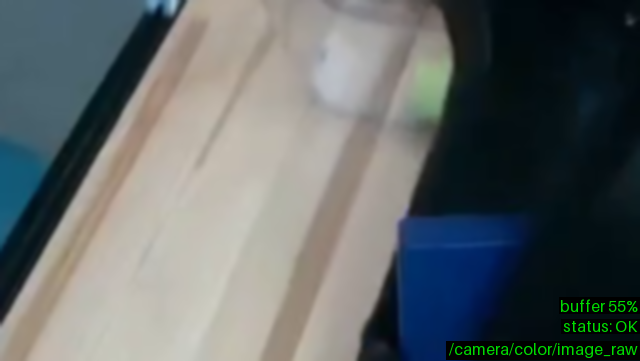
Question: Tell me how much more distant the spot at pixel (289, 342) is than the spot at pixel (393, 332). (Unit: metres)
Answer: ~0.195 m

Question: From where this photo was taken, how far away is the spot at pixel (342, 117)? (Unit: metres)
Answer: ~0.363 m

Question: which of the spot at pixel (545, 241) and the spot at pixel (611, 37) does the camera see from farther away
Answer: The spot at pixel (611, 37)

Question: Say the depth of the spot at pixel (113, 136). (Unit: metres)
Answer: ~0.387 m

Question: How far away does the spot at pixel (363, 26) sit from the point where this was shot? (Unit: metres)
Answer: ~0.393 m

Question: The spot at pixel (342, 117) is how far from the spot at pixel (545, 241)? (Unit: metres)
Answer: ~0.292 m

